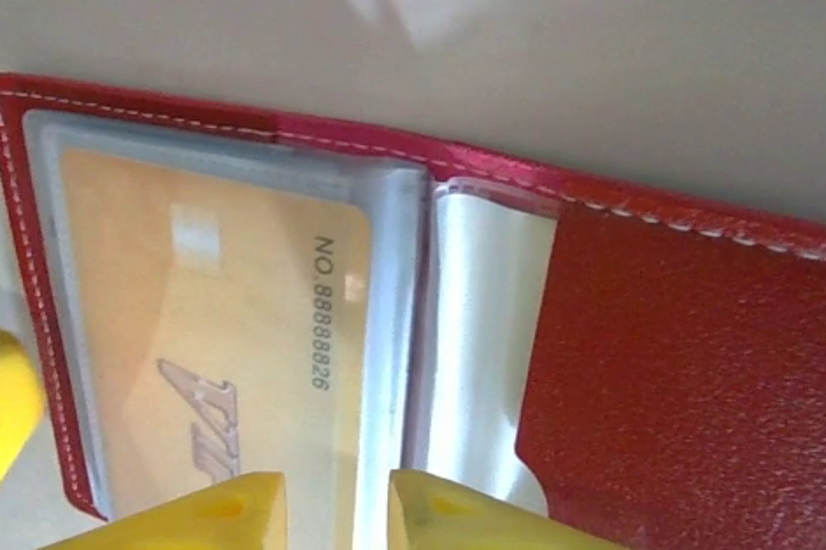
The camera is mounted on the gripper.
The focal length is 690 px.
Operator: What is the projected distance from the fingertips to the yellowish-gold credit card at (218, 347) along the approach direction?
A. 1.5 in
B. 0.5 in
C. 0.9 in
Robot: C.
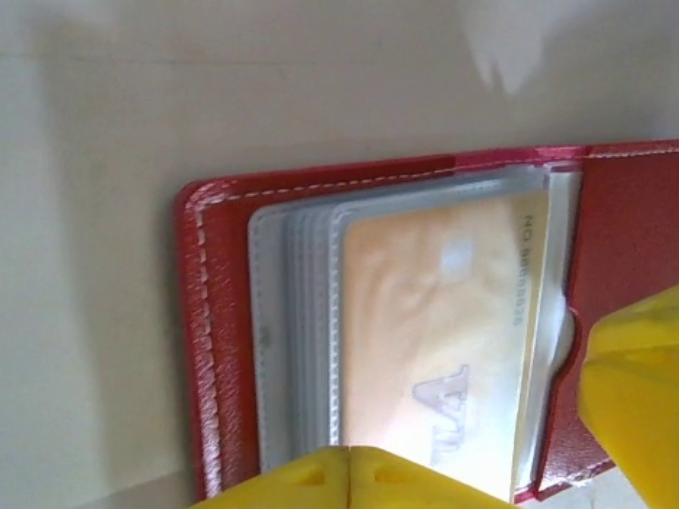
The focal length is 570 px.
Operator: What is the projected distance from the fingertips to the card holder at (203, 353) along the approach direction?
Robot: 0.2 in
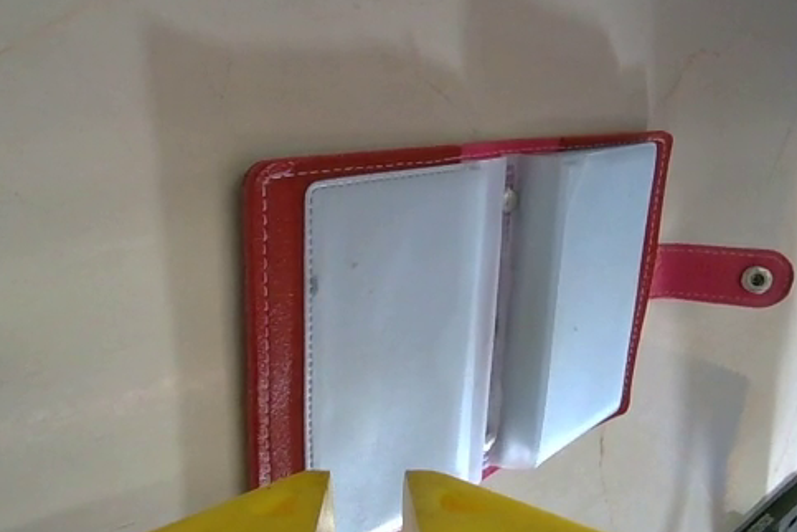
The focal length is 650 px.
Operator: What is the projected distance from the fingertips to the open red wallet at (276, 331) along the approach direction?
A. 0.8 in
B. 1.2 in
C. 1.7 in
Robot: C.
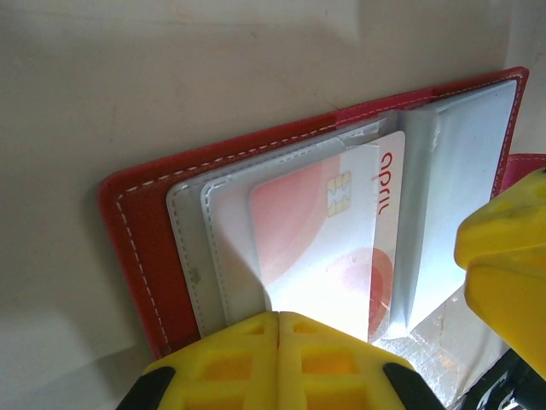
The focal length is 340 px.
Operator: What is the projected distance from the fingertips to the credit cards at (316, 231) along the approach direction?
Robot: 0.3 in
